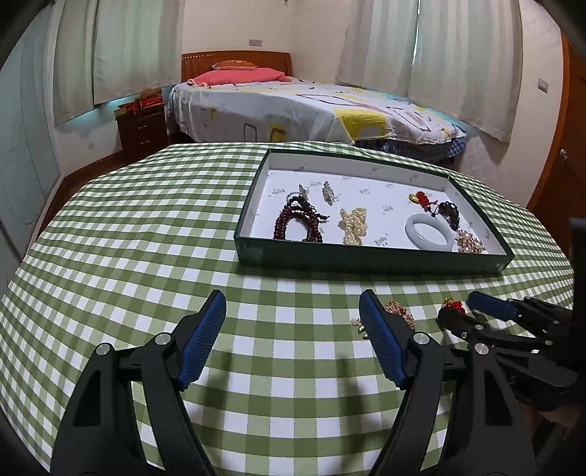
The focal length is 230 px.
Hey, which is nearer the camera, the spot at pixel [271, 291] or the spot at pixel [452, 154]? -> the spot at pixel [271, 291]
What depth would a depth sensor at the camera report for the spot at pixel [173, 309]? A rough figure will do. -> about 16 cm
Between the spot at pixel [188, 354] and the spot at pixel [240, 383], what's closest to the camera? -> the spot at pixel [188, 354]
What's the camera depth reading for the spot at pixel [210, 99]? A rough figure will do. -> about 103 cm
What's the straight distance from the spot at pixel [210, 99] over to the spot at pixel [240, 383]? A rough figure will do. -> about 132 cm
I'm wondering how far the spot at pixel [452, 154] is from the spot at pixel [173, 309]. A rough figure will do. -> about 165 cm
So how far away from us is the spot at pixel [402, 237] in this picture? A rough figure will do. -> about 24 cm
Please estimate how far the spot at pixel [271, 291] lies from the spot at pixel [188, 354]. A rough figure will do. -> about 12 cm
